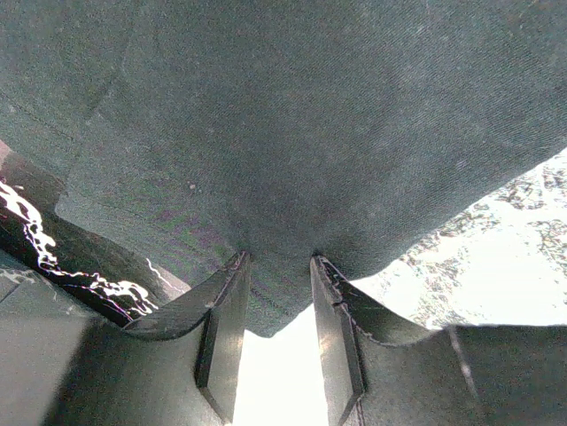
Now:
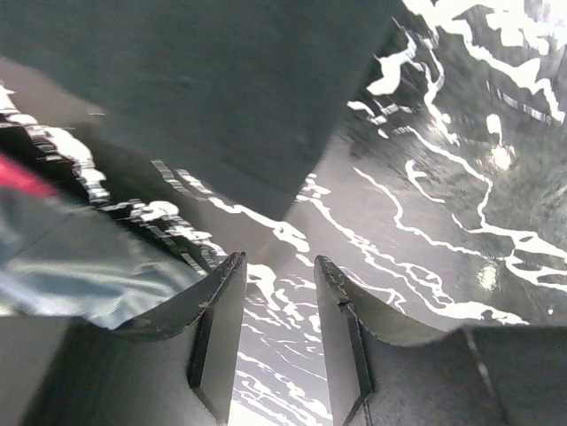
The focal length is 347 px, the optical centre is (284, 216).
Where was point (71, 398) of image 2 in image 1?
on the gripper
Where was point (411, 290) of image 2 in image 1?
hidden
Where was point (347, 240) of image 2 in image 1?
hidden
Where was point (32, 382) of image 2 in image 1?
on the gripper
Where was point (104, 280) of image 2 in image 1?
hidden
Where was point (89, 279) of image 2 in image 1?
hidden
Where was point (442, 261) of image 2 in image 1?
hidden
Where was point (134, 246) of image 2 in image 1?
hidden
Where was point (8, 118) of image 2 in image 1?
out of view
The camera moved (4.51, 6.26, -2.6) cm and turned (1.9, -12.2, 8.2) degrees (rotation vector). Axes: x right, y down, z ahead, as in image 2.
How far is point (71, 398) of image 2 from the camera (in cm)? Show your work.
Match in image 1: it moves with the camera, so can't triangulate
Depth ≈ 3.6 cm
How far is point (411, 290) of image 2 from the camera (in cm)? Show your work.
Match in image 1: hidden, so can't triangulate
Depth ≈ 21.5 cm
